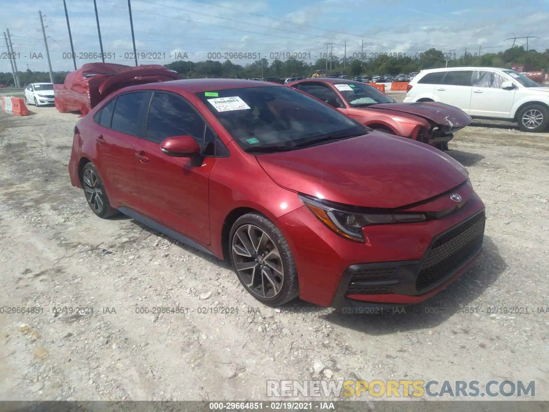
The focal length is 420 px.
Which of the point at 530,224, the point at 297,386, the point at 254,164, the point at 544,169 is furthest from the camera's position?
the point at 544,169

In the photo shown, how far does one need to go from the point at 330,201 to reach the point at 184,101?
1.81 meters

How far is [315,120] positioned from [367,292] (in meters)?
1.81

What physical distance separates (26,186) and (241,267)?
5.37m

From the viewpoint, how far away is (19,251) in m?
4.42

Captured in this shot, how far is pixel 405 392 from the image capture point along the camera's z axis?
239 centimetres

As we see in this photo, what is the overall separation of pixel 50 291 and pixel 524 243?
14.6ft

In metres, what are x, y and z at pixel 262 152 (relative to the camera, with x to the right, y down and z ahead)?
(-0.09, -0.42, 3.24)

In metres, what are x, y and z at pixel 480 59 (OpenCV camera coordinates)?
(29.14, -20.77, 59.19)

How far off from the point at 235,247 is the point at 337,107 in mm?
5251

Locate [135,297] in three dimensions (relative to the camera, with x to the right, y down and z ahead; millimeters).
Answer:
(-1148, 760, 3459)

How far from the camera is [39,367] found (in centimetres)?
272

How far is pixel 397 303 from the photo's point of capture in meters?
2.73

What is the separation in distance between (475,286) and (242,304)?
188cm

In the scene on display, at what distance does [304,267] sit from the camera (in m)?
2.78

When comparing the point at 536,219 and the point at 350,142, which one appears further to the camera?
the point at 536,219

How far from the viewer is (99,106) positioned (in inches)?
197

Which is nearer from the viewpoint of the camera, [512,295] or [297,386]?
[297,386]

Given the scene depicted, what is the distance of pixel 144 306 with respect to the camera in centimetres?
333

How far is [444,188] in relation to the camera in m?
2.95

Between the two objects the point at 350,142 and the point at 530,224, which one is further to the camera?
the point at 530,224

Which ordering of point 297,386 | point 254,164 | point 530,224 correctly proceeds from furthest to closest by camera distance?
point 530,224 > point 254,164 > point 297,386

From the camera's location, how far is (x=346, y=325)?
3.01 metres
